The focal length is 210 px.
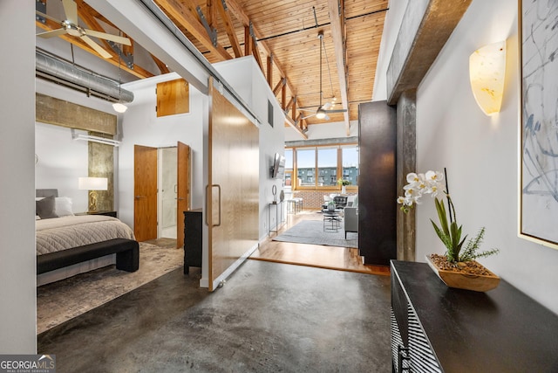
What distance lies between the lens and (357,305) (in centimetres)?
216

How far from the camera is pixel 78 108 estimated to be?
4.49 m

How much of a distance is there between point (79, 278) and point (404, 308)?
12.2 feet

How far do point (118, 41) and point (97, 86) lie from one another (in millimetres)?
2024

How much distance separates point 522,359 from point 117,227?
13.2 feet

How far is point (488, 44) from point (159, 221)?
19.3ft

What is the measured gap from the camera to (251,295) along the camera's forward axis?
2.34 meters

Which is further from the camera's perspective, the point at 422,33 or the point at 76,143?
the point at 76,143

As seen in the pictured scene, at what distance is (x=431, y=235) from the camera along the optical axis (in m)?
2.04

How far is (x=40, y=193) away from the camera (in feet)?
13.0

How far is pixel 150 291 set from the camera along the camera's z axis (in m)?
2.42

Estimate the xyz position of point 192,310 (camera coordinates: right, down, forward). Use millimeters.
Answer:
(-856, 1222, 2061)

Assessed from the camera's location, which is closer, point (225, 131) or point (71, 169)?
point (225, 131)

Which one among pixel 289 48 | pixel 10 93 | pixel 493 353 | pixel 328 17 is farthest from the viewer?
pixel 289 48

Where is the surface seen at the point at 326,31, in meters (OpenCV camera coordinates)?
(0.96, -3.11, 4.21)

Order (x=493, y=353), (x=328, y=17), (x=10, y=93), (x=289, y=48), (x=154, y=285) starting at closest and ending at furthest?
1. (x=493, y=353)
2. (x=10, y=93)
3. (x=154, y=285)
4. (x=328, y=17)
5. (x=289, y=48)

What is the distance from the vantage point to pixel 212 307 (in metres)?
2.12

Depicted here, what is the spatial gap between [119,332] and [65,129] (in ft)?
15.9

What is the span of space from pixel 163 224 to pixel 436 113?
6.34m

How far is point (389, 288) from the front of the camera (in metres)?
2.49

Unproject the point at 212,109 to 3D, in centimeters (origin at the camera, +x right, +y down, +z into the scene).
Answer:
(-75, -86, 233)

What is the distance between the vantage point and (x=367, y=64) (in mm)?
5480

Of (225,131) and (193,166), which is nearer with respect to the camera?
(225,131)
